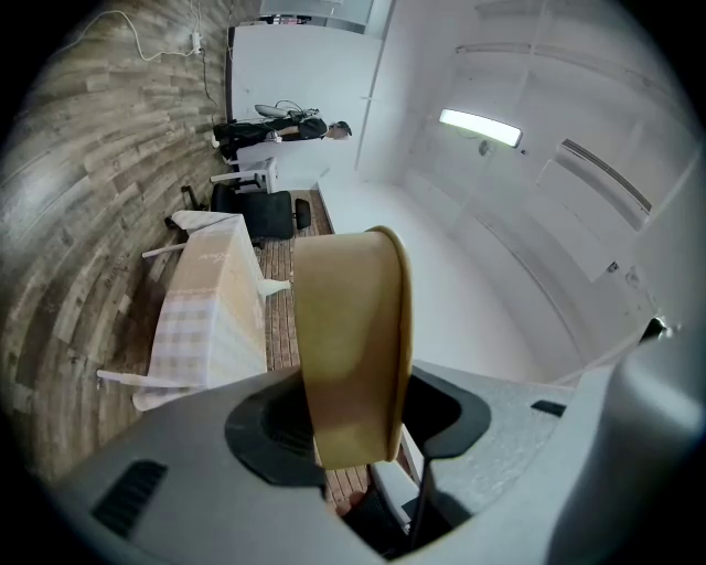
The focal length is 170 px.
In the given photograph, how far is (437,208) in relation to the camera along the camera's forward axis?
7.985 feet

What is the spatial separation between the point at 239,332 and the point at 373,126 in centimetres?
337.8

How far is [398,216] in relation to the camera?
232.5cm

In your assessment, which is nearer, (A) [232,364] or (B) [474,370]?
(A) [232,364]

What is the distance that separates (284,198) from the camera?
5.478 ft

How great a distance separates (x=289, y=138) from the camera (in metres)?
1.683

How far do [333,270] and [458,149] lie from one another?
118.77 inches

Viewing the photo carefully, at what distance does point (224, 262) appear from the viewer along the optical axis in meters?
0.553

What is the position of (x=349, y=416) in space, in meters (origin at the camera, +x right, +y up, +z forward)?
(-0.003, -0.080, 0.082)

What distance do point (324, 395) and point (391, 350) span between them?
0.145 ft

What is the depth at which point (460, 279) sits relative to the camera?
168.6cm

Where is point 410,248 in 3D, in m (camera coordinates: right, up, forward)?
(0.659, 0.372, 1.860)

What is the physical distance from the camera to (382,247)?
0.087 meters

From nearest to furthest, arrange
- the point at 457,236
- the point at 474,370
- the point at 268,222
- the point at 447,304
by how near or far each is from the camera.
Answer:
the point at 474,370
the point at 447,304
the point at 268,222
the point at 457,236

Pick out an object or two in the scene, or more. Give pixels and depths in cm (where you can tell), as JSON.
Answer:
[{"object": "table", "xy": [204, 315], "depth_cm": 41.1}, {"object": "white vase", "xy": [274, 290], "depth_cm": 100.6}, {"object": "person", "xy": [270, 131]}, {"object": "black chair", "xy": [261, 213], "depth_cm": 155.2}, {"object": "yellow container", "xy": [348, 321], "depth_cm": 8.0}]

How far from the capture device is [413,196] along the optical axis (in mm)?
2949

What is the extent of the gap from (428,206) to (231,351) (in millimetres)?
3149

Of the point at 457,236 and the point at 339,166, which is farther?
the point at 339,166
